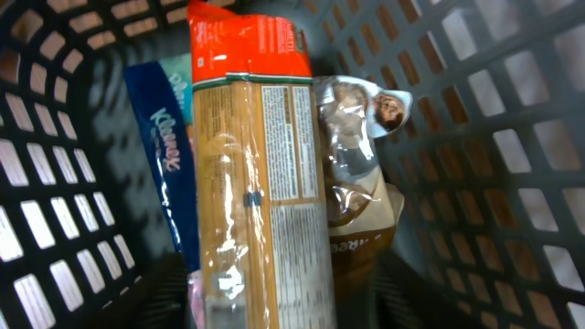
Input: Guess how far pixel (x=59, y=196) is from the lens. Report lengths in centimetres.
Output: approx. 18.7cm
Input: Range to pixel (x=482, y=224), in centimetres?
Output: approx. 19.3cm
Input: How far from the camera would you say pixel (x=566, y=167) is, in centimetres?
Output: approx. 13.6cm
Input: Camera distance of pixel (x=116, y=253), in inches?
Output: approx. 8.6in
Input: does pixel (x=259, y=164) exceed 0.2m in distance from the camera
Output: no
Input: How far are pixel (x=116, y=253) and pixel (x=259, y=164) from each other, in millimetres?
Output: approx. 175mm
